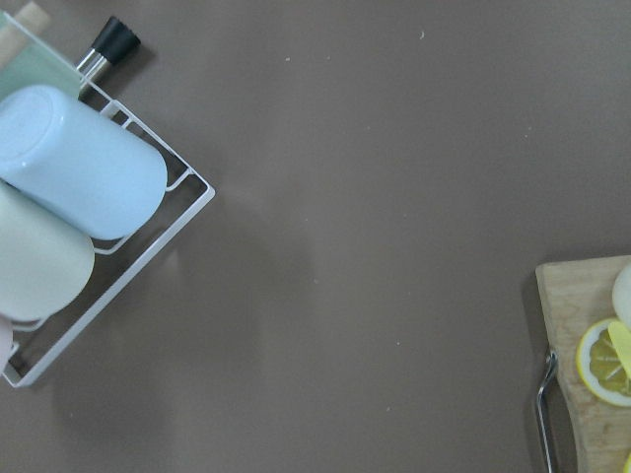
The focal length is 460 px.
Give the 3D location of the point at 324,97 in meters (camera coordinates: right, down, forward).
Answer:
(0.008, -0.124, 0.398)

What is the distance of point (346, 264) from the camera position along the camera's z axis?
365 millimetres

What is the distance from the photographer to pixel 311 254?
1.215 feet

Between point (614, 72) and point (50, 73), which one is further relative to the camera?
point (614, 72)

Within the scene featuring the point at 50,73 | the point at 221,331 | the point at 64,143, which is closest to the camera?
the point at 64,143

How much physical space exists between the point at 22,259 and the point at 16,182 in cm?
4.4

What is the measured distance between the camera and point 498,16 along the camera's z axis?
39.4cm

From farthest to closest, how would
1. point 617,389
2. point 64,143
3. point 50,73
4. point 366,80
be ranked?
point 366,80 > point 617,389 > point 50,73 > point 64,143

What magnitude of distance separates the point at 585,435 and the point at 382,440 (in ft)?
0.443

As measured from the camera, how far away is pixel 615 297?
0.305 meters

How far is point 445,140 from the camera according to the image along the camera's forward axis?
14.80 inches

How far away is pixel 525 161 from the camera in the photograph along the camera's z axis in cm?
36.4

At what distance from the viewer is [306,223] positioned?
376 millimetres

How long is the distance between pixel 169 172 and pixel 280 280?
0.139m

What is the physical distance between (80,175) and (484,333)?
29.1 cm

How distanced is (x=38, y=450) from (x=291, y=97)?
35.8cm

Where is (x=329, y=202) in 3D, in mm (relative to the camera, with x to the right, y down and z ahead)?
(11, -30, 377)

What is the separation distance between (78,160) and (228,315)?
167mm

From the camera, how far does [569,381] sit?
311 mm

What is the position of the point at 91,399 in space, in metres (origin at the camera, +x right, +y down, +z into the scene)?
(-0.181, 0.129, 0.368)

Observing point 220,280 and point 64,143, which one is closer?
point 64,143

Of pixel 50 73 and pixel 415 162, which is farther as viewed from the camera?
pixel 415 162

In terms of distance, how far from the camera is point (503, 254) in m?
0.351
